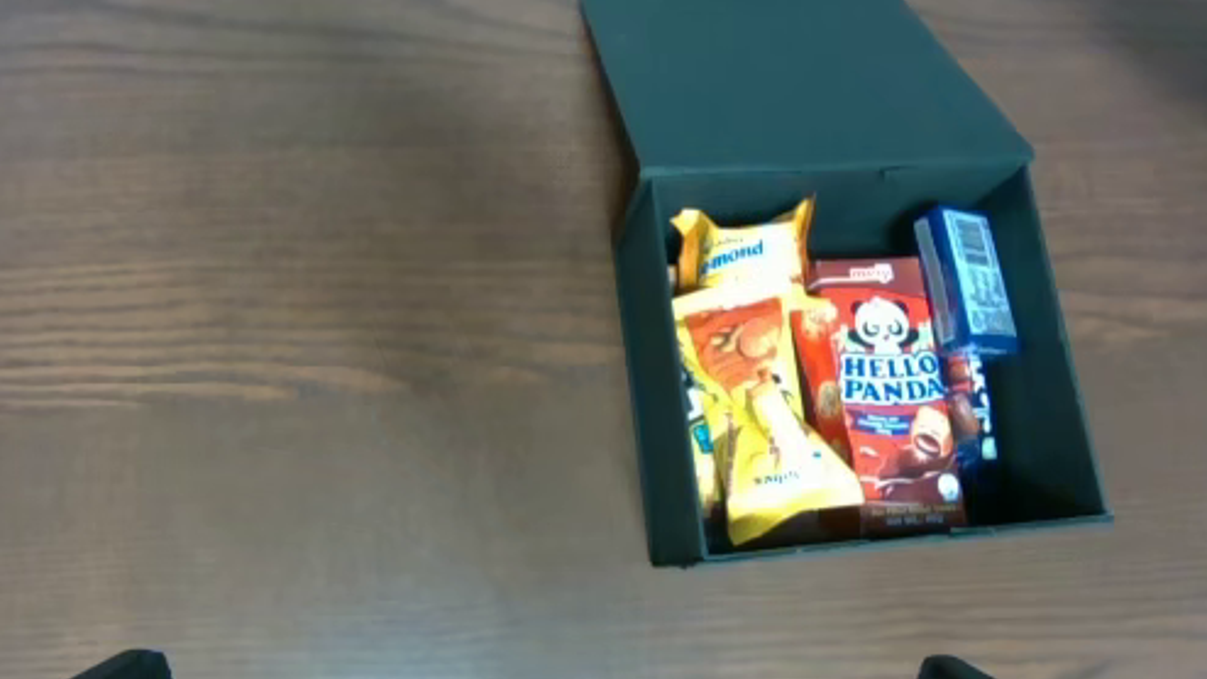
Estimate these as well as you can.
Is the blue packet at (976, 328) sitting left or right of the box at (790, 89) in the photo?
Right
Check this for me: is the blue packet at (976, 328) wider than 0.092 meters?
No
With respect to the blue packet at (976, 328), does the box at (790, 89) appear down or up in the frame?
Up
